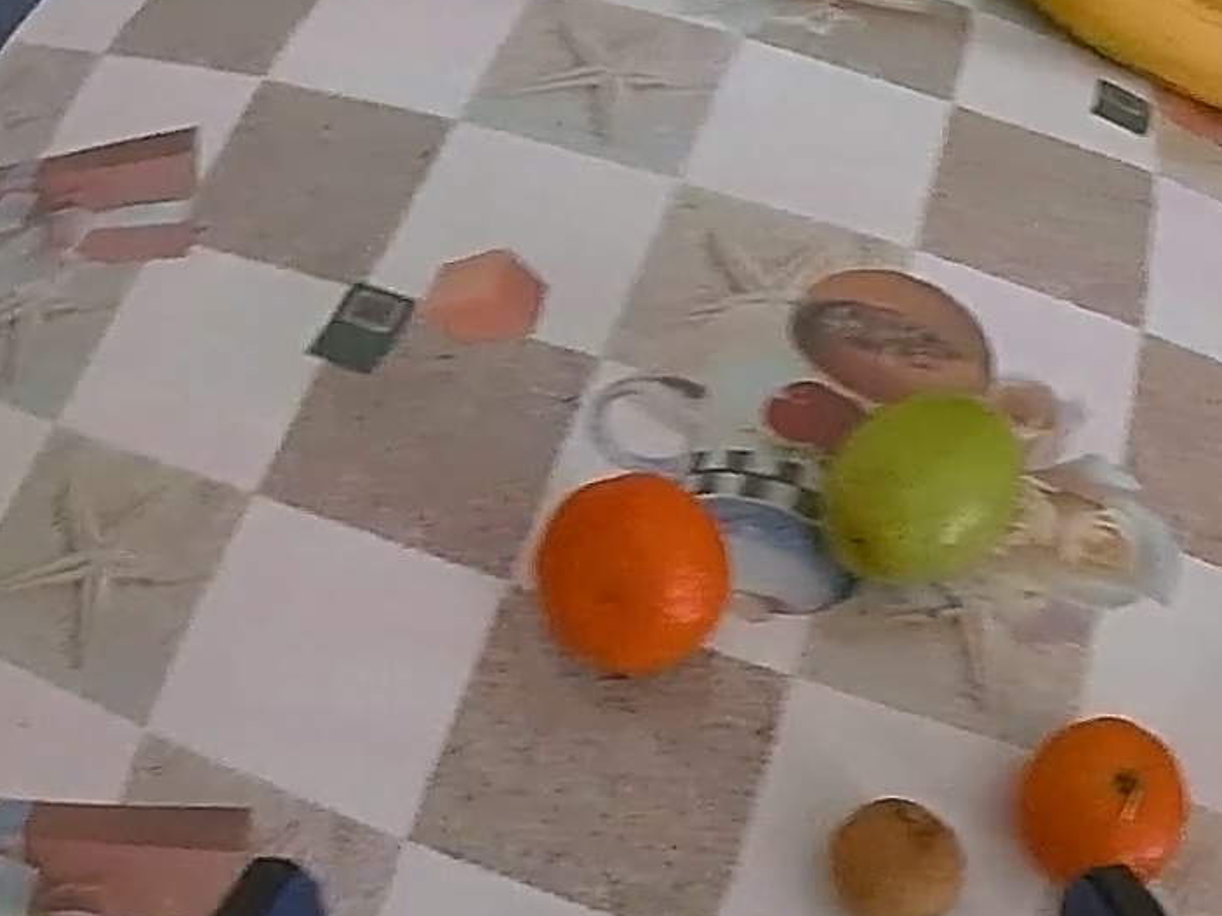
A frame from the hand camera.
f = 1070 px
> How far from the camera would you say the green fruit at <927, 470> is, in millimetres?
About 217 millimetres
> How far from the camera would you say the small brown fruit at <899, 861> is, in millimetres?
About 199 millimetres
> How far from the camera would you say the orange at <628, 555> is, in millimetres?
About 206 millimetres
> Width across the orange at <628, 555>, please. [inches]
About 1.5 inches
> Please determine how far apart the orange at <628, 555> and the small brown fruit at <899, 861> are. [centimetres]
About 7.9 centimetres
